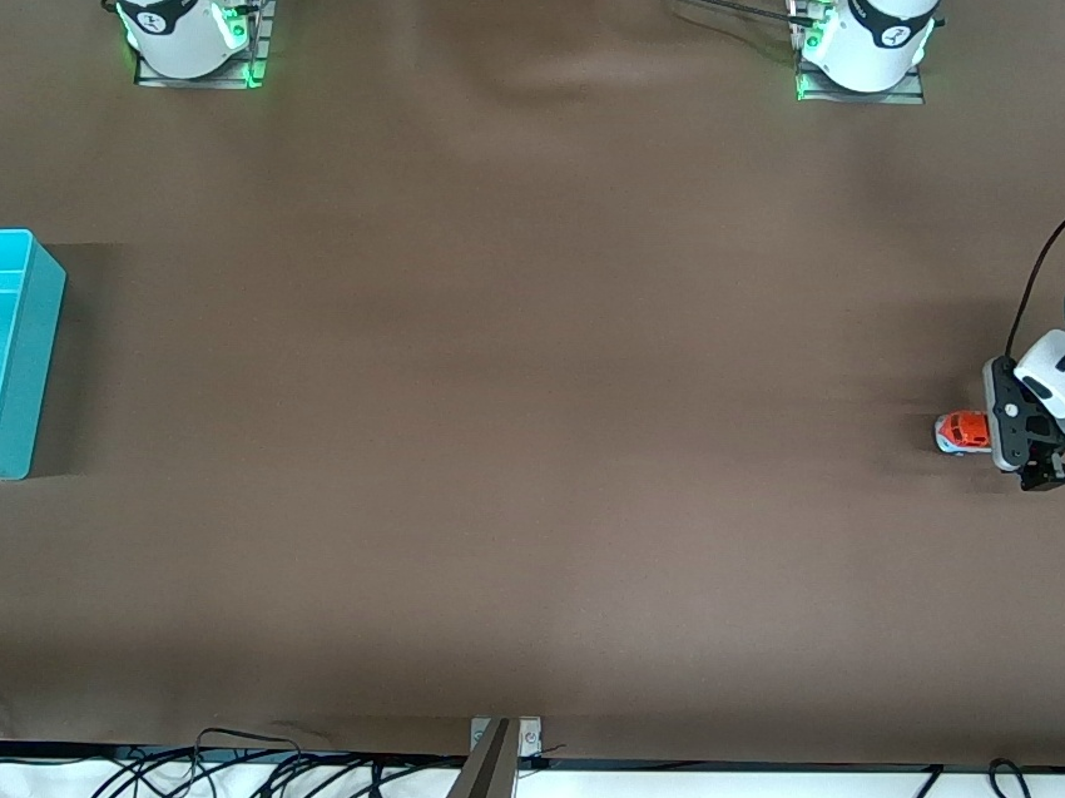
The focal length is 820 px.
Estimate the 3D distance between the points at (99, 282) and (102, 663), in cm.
51.2
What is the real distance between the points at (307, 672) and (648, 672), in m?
0.410
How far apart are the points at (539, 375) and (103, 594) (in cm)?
61.3
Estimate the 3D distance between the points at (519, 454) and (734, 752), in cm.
43.6
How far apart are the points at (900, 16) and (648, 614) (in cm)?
86.9
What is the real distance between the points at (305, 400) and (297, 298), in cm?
15.0
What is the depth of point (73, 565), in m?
1.027
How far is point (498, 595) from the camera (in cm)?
101.0
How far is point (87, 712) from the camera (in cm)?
96.8
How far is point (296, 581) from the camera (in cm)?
101.4
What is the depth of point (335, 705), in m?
0.970
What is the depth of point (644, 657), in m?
0.990
